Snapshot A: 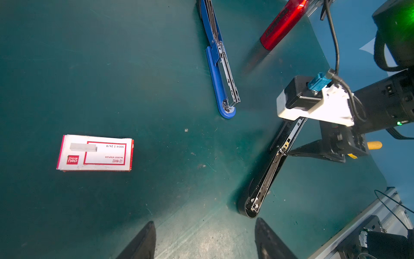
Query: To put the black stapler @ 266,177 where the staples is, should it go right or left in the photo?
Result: left
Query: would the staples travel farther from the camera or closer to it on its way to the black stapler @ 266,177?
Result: farther
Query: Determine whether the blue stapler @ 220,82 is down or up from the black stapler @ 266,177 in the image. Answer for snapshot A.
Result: up
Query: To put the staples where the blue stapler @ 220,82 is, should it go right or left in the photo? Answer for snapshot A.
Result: right
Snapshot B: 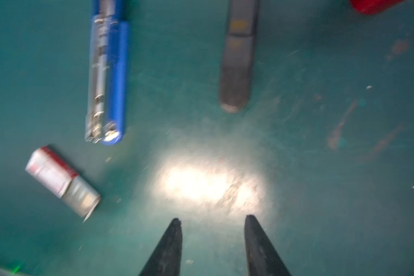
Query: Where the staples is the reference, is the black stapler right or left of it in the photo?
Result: right
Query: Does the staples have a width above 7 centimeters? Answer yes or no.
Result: No
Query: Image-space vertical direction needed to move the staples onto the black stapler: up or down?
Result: up
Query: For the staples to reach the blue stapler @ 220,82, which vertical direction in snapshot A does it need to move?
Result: up
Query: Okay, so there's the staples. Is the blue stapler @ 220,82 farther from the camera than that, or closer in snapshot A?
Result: farther
